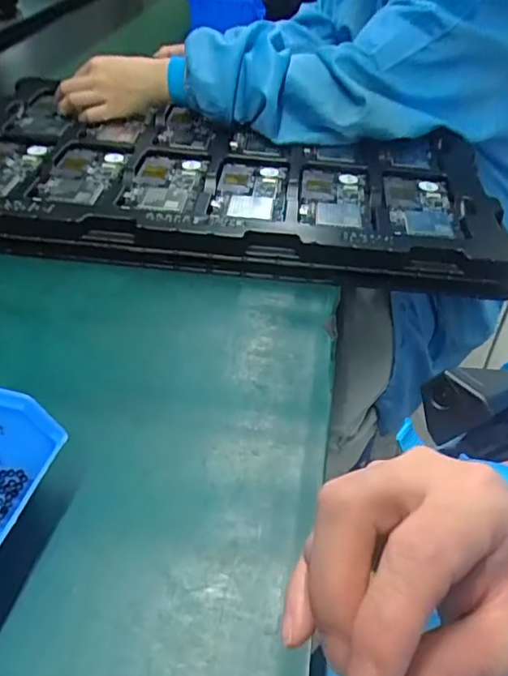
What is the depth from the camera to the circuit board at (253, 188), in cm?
53.4
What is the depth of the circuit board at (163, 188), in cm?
53.7
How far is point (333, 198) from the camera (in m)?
0.53
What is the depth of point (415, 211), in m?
0.53
